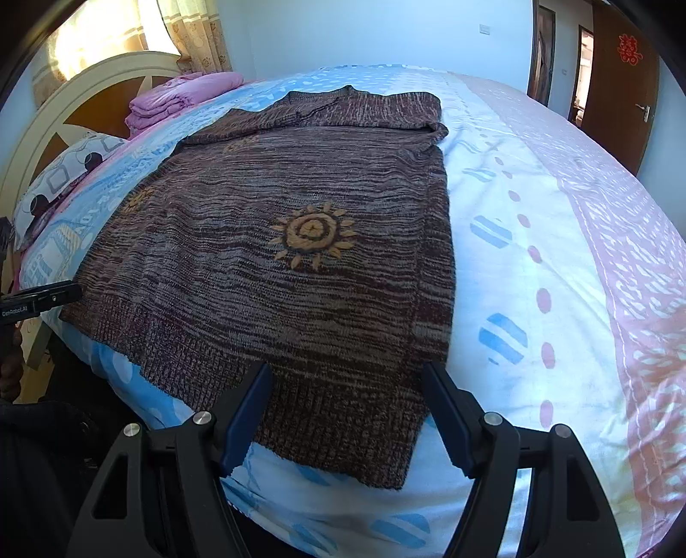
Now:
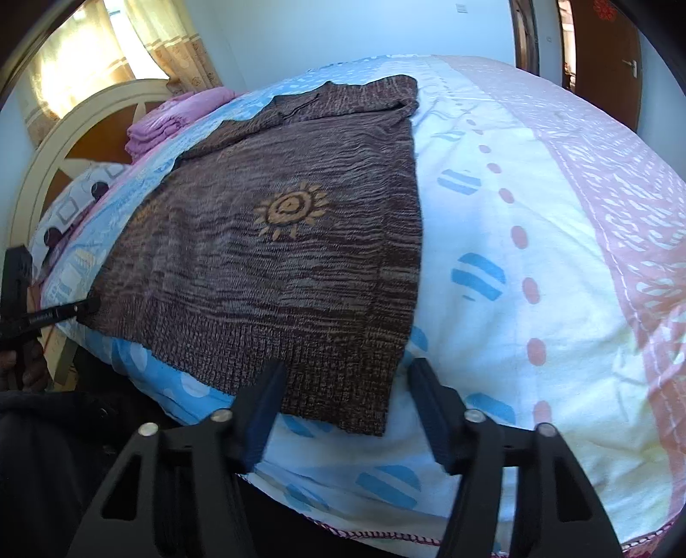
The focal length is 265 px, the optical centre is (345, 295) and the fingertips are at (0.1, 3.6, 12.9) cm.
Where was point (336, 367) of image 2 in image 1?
[361, 424]
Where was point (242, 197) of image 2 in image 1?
[255, 207]
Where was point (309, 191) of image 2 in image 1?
[334, 215]
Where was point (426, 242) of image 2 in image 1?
[457, 297]
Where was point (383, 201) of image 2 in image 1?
[417, 244]
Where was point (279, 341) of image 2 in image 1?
[297, 388]
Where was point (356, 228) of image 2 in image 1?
[387, 271]
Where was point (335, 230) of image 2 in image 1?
[364, 269]
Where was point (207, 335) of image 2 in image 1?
[208, 365]
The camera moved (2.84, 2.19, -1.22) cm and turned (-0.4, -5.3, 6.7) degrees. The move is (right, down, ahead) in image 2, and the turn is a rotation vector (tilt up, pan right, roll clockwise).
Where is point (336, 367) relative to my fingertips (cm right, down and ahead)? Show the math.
Match in image 1: (361, 424)
Lens distortion: small
Corrected for the turn = (361, 424) rotated by (0.4, 5.3, -6.7) degrees = (401, 419)
Disparity in x = 401 - 336 = 65 px
Pixels from centre = 401 - 345 = 56 px
Depth = (focal length * move right - pixels from centre * move ahead) / disparity = (265 * 2.84 - 56 * (-1.22)) / 65 = (752.6 - (-68.32)) / 65 = 820.92 / 65 = 12.6 cm
Right of the camera = (x - centre x) * depth / focal length = (336 - 345) * 12.6 / 265 = -0.4 cm
Down from the camera = (y - centre y) * depth / focal length = (367 - 295) * 12.6 / 265 = 3.4 cm
Offset = (right, down, depth) - fingertips = (-0.4, 3.4, 12.6) - (0.1, 3.6, 12.9) = (-0.5, -0.2, -0.3) cm
If I closed now, would that point be between the fingertips? yes
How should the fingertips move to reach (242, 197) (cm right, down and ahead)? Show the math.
Match in image 1: (255, 207)
Lens distortion: too large to triangulate
Depth by eye ≈ 20.1 cm
Right of the camera ≈ -8.8 cm
Down from the camera ≈ -8.3 cm
Offset = (right, down, depth) - fingertips = (-8.8, -8.3, 20.1) - (0.1, 3.6, 12.9) = (-8.9, -11.9, 7.2) cm
If I closed now, would that point be between the fingertips? no
